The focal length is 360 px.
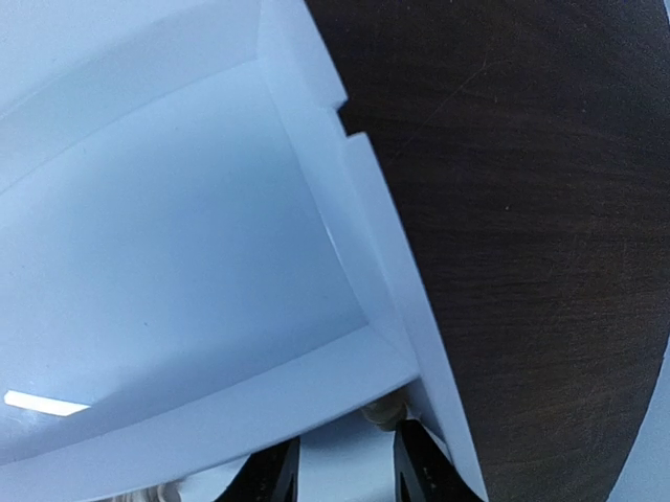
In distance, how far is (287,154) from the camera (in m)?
0.086

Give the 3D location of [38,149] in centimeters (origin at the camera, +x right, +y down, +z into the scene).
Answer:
(-8.0, -2.6, 6.8)

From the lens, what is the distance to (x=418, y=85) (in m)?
0.097

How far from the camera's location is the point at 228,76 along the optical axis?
0.079 metres

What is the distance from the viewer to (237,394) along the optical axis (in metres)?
0.085

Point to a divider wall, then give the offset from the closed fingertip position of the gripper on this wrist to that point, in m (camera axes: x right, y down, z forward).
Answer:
[209,419], offset (-0.035, -0.011, -0.013)

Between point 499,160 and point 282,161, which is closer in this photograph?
point 282,161

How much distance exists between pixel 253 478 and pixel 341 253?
56 mm

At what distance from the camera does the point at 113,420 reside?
3.19 inches

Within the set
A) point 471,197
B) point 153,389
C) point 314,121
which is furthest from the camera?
point 471,197

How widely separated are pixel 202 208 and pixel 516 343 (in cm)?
11.3

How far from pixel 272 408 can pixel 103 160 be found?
75mm

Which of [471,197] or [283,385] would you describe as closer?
[283,385]

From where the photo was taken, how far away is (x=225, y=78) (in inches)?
3.12

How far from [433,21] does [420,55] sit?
1.5 cm

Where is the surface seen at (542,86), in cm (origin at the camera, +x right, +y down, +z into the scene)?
(7.6, -6.0, 10.8)

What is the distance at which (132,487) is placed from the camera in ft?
0.199

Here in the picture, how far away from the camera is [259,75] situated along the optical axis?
0.264ft
